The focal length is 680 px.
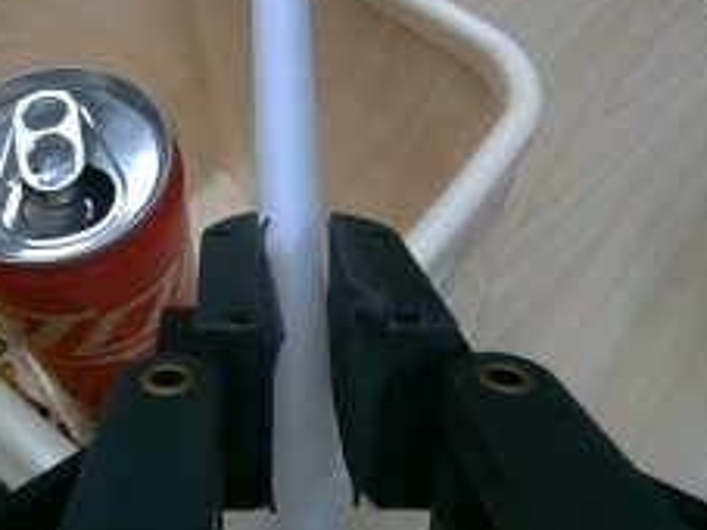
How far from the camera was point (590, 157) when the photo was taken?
37.7 centimetres

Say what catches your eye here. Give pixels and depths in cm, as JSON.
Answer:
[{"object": "long white stick", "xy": [291, 135], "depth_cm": 10.9}, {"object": "cream plastic bin", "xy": [456, 26], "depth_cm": 18.6}, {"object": "red drink can", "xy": [57, 204], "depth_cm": 13.8}]

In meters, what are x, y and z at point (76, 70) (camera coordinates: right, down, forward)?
(-0.066, -0.046, 0.150)

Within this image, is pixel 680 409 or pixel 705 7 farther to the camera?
pixel 705 7

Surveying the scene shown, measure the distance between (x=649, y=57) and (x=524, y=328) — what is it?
0.20m

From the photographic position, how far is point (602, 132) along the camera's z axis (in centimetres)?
38.5

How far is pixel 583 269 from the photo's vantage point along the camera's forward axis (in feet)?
1.12

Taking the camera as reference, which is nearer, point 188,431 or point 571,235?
point 188,431

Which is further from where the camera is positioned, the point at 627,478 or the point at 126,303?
the point at 126,303

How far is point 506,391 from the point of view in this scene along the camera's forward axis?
0.240ft

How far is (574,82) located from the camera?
398 millimetres

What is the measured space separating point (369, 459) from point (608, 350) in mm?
265

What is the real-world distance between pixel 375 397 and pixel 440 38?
13.8 cm

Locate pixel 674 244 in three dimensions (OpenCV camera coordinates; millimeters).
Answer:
(154, -11, 359)

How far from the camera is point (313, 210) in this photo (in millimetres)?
104

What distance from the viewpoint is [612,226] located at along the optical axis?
359 mm

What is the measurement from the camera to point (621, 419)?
30.8cm
